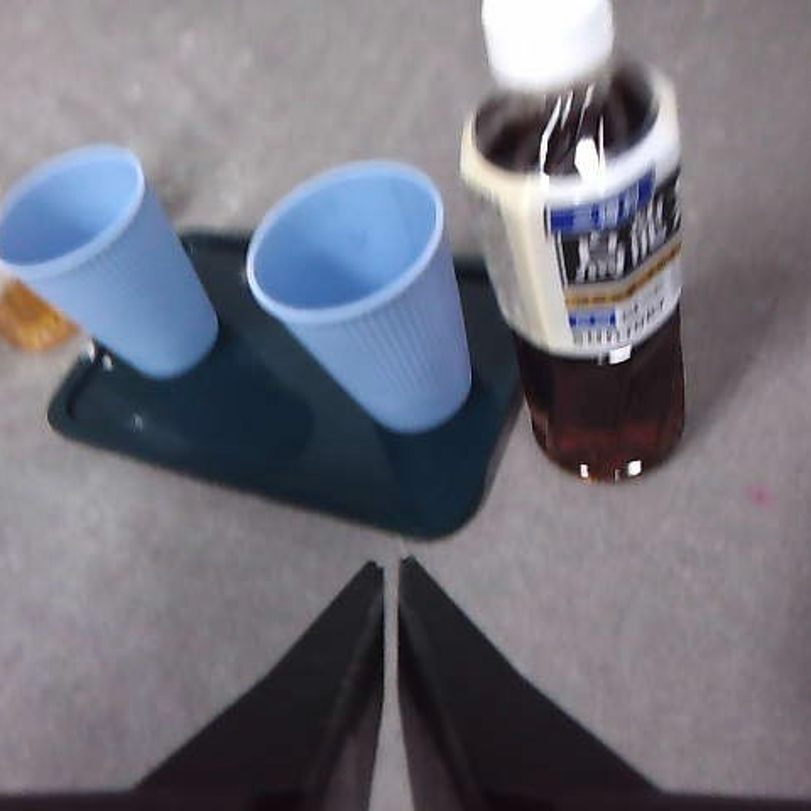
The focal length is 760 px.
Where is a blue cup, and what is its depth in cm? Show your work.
Pixel: (81, 228)
Endpoints: (42, 164), (152, 375)
Size in pixels = sqrt((152 - 42)**2 + (375 - 164)**2) = 238 px
True size ~ 12.1 cm
Distance = focal length * true size / size in pixels = 760 * 12.1 / 238 = 38.6 cm
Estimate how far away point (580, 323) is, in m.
0.234
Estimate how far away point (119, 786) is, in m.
0.320
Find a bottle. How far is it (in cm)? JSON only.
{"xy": [570, 156], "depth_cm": 19.3}
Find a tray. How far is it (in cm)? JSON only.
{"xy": [255, 421], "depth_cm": 39.7}
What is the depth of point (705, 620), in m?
0.288
